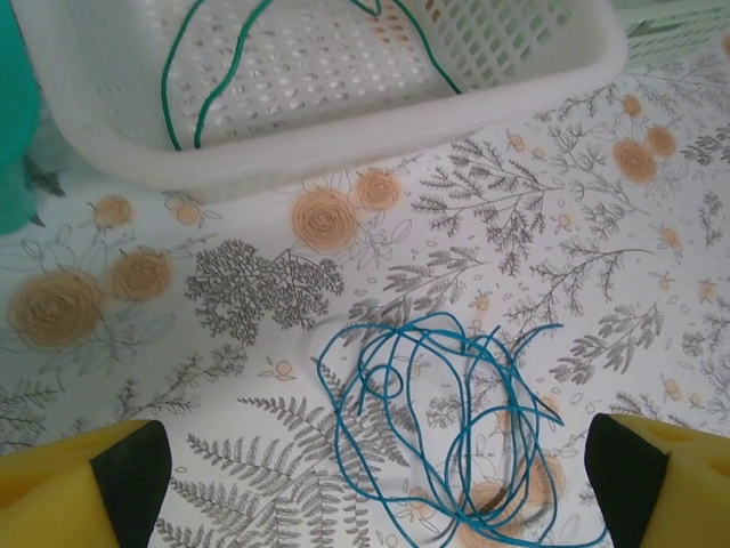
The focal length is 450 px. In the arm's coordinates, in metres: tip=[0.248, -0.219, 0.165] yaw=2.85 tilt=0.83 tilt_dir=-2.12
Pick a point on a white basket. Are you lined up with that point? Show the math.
White basket: pixel (338, 88)
Spot straight below the gripper: (300, 437)
Error right in the image ≈ 0.015 m
Error up in the image ≈ 0.218 m
Image right, in the arm's axes = (cos(yaw), sin(yaw)) = (cos(2.85), sin(2.85)) = (-0.958, 0.287)
Image up, in the arm's axes = (-sin(yaw), cos(yaw)) = (-0.287, -0.958)
Move = error right × image right + error up × image up = 0.015 × (-0.958, 0.287) + 0.218 × (-0.287, -0.958) = (-0.077, -0.205) m
Goal = tip + move = (0.248, -0.219) + (-0.077, -0.205) = (0.171, -0.424) m
Distance to move = √((-0.077)² + (-0.205)²) = 0.219 m
Lined up (within 0.02 m)? 0.219 ≥ 0.02, so no
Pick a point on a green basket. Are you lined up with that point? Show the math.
Green basket: pixel (665, 29)
Spot straight below the gripper: (300, 437)
Error right in the image ≈ 0.238 m
Error up in the image ≈ 0.267 m
Image right, in the arm's axes = (cos(yaw), sin(yaw)) = (cos(2.85), sin(2.85)) = (-0.958, 0.287)
Image up, in the arm's axes = (-sin(yaw), cos(yaw)) = (-0.287, -0.958)
Move = error right × image right + error up × image up = 0.238 × (-0.958, 0.287) + 0.267 × (-0.287, -0.958) = (-0.305, -0.187) m
Goal = tip + move = (0.248, -0.219) + (-0.305, -0.187) = (-0.057, -0.406) m
Distance to move = √((-0.305)² + (-0.187)²) = 0.358 m
Lined up (within 0.02 m)? 0.358 ≥ 0.02, so no
